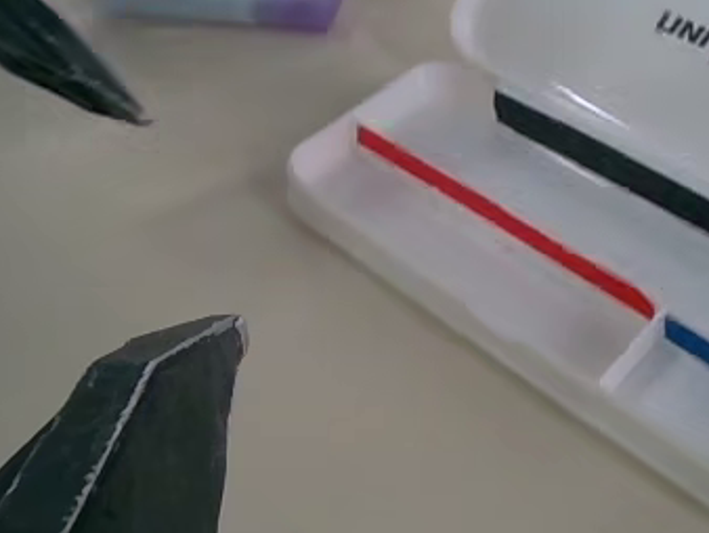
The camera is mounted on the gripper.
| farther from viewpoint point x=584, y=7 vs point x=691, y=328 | Point x=584, y=7. |
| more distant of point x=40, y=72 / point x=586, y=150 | Point x=586, y=150. |
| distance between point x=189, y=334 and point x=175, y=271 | 18.6 cm. |
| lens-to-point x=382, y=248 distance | 25.9 cm. |
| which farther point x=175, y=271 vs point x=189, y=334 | Point x=175, y=271. |
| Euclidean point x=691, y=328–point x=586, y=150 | 8.0 cm. |
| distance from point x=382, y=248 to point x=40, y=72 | 10.9 cm. |
